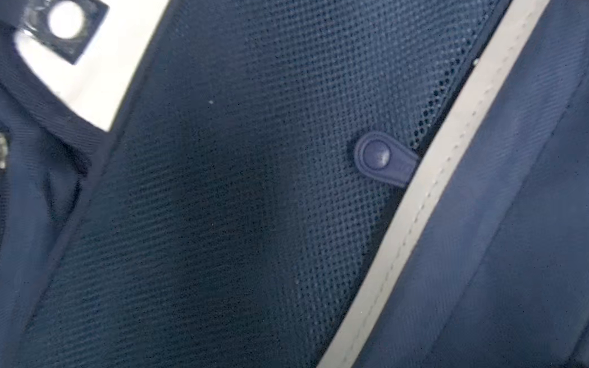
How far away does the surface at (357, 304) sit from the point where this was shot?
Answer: Roughly 94 mm from the viewpoint.
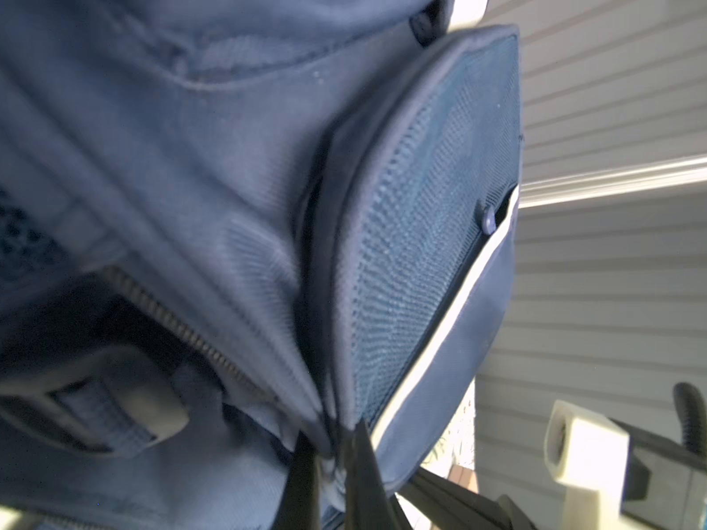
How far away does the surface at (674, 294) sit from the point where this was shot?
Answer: Roughly 563 mm from the viewpoint.
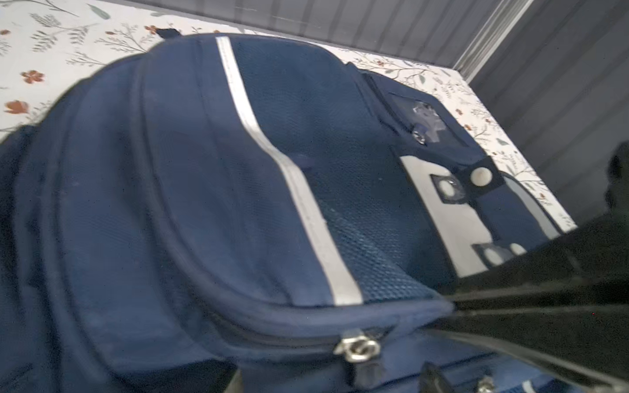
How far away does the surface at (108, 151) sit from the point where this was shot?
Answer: Roughly 134 mm from the viewpoint.
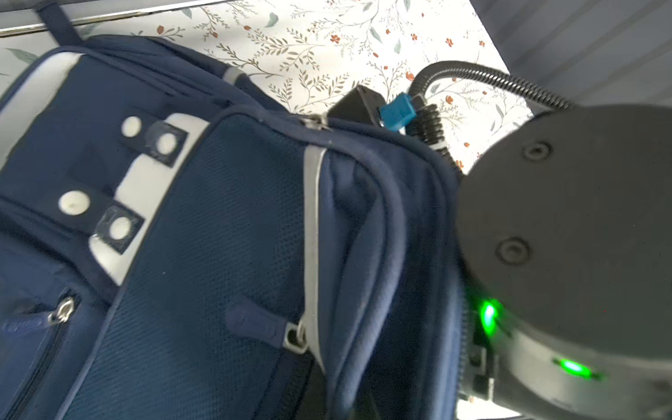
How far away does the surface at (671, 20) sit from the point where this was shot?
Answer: Roughly 410 mm from the viewpoint.
